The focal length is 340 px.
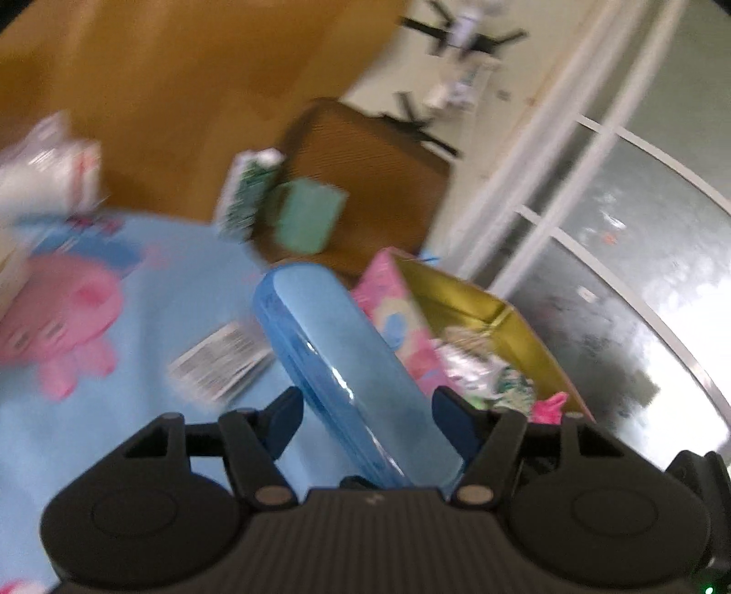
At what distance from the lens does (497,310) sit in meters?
0.60

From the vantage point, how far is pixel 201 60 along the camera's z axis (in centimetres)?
29.9

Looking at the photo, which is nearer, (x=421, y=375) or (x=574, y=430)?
(x=574, y=430)

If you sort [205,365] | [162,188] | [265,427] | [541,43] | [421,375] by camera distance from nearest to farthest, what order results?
[265,427]
[205,365]
[421,375]
[162,188]
[541,43]

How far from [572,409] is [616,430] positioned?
16.6 centimetres

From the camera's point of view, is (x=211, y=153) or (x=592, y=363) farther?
(x=592, y=363)

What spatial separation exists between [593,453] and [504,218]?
72.5 cm

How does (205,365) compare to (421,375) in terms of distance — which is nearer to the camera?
(205,365)

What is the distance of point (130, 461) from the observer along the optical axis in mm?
59

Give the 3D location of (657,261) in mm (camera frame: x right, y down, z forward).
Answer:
(501, -91, 439)

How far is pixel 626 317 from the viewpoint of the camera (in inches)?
18.97

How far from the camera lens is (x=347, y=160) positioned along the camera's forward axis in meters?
0.49

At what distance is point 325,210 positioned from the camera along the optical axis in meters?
0.47

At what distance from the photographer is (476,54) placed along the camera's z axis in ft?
1.38

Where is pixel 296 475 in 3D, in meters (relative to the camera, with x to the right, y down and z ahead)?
(-0.052, 0.110, 0.207)

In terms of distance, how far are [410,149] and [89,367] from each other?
0.55 m

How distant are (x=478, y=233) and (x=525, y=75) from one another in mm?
394

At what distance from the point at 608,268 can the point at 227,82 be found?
684 millimetres

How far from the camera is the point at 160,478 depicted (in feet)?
0.18

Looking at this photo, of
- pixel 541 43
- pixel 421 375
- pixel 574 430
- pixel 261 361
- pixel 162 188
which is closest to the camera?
pixel 574 430

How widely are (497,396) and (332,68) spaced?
48.7 centimetres

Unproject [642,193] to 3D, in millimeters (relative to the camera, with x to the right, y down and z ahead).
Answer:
(501, -222, 458)

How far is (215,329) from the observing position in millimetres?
273
